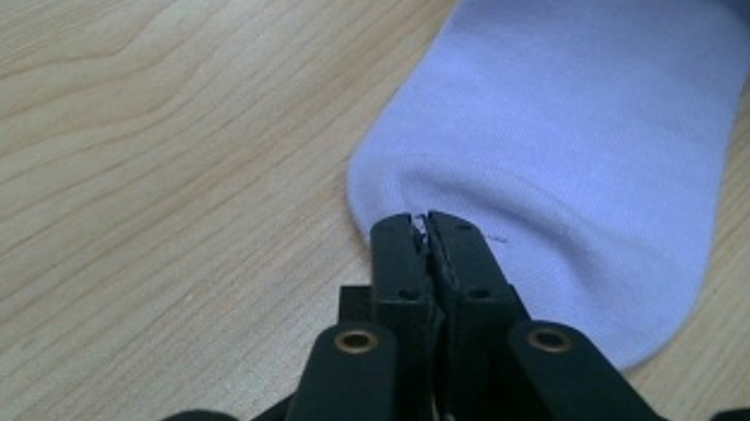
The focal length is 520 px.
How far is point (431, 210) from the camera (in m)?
0.10
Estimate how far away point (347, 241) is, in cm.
11.8
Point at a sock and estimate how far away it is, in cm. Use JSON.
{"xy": [546, 135], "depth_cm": 11.9}
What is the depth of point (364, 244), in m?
0.12
